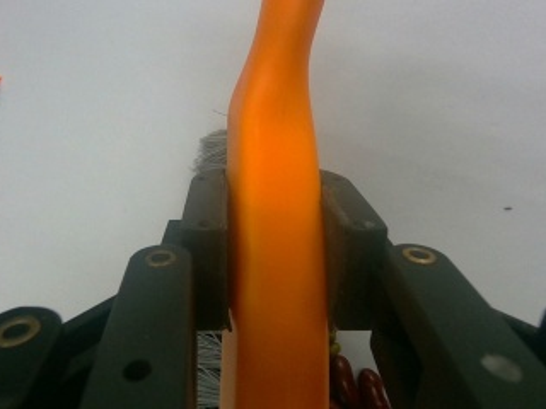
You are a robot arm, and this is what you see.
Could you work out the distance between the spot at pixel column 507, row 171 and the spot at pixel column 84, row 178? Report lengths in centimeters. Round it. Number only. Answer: 18
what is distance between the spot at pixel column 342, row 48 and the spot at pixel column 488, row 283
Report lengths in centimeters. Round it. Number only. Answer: 11
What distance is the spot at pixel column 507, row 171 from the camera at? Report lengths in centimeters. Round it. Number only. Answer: 14
